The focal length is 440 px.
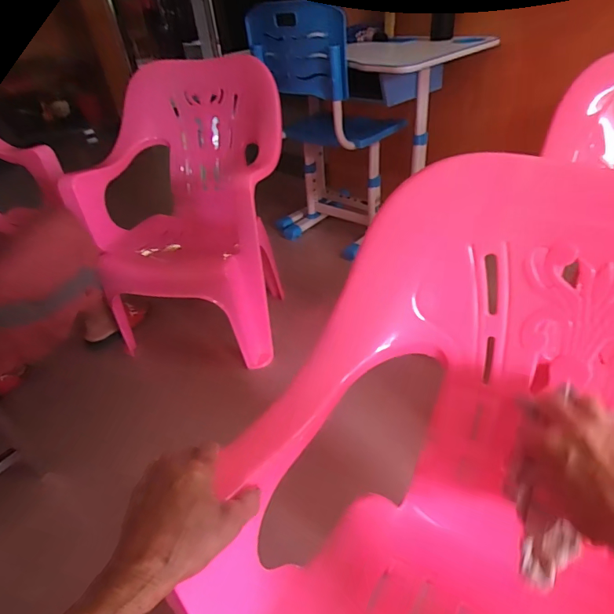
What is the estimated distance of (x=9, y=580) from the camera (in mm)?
1097

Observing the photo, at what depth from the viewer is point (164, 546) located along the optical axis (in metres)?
0.307

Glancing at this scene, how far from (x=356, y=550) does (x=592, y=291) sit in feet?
1.235

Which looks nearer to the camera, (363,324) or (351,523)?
(363,324)

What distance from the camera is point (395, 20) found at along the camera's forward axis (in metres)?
1.543

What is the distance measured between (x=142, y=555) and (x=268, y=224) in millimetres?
1633

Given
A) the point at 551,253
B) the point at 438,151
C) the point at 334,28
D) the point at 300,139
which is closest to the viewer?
the point at 551,253

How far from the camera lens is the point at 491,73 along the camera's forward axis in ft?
4.508

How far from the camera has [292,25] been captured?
125.4 centimetres

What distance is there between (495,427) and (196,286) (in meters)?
1.306

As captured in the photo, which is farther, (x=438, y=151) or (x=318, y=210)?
(x=318, y=210)

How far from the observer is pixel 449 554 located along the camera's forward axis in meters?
0.514

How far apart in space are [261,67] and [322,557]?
115.2cm

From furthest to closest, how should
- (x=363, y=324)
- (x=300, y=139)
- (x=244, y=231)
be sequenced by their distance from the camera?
(x=300, y=139)
(x=244, y=231)
(x=363, y=324)

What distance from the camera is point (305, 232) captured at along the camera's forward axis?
5.858 feet

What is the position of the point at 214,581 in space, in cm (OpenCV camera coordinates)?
(-8.8, 26.1, 41.9)

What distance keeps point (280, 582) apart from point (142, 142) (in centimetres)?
120.9

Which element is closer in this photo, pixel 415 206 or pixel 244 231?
pixel 415 206

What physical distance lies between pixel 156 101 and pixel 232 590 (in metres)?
1.269

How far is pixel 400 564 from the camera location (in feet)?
1.674

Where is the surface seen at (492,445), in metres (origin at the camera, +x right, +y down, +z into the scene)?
(0.204, 0.152, 0.483)

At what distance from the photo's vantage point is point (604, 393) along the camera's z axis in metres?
0.415

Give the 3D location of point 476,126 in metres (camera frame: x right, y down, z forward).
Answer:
(0.562, -0.601, 1.460)
